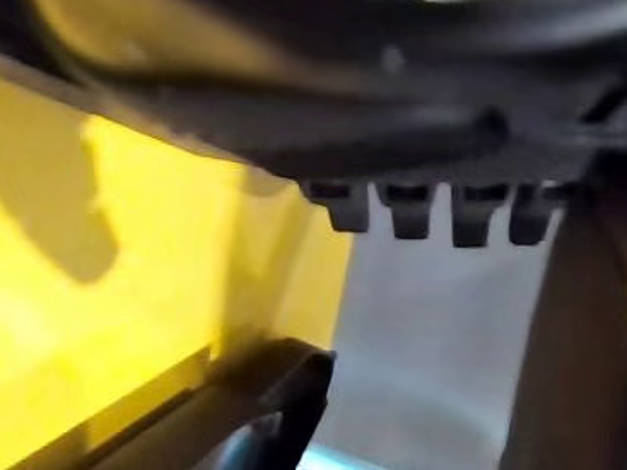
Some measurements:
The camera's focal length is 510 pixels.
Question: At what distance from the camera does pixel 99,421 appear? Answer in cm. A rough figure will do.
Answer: 23cm

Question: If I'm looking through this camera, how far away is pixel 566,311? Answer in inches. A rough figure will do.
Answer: 2in

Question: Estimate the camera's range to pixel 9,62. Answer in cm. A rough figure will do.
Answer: 15cm

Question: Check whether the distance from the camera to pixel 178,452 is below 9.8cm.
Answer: no

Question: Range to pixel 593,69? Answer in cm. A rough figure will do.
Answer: 5cm

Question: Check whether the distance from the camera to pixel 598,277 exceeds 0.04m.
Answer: yes

